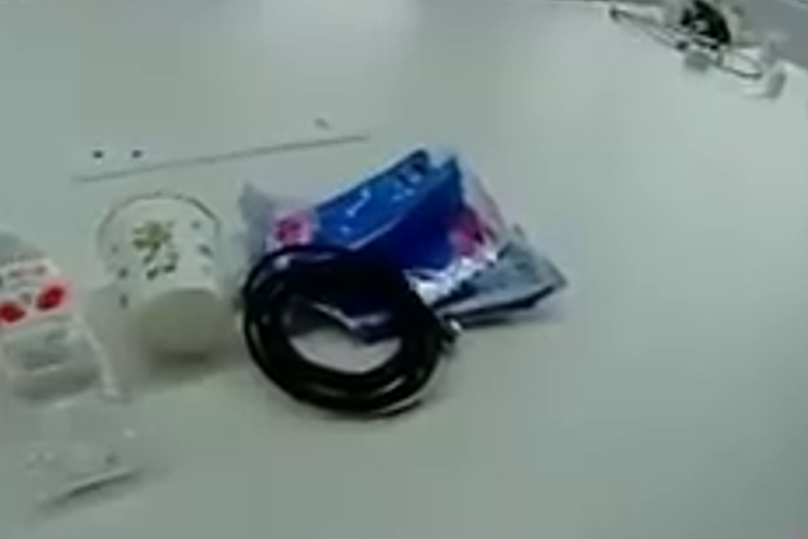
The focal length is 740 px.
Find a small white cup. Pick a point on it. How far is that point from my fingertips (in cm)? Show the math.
Where the fingertips would meet: pixel (362, 526), depth ≈ 12.4 cm
Small white cup: pixel (159, 239), depth ≈ 39.4 cm
Ahead = object depth - fingertip depth = 39.4 - 12.4 = 27.0 cm
Right of the fingertips ≈ -11.7 cm
Down from the fingertips ≈ -5.1 cm
Total distance = √(ahead² + right² + down²) = √(27.0² + (-11.7)² + (-5.1)²) = 29.9 cm
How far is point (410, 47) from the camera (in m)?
1.04
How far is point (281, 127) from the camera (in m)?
0.70
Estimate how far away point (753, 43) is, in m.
1.78
